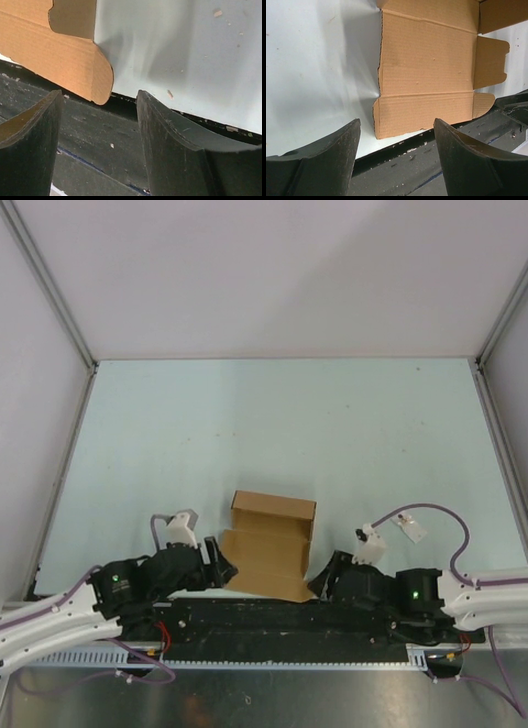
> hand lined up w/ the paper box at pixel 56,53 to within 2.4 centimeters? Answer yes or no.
No.
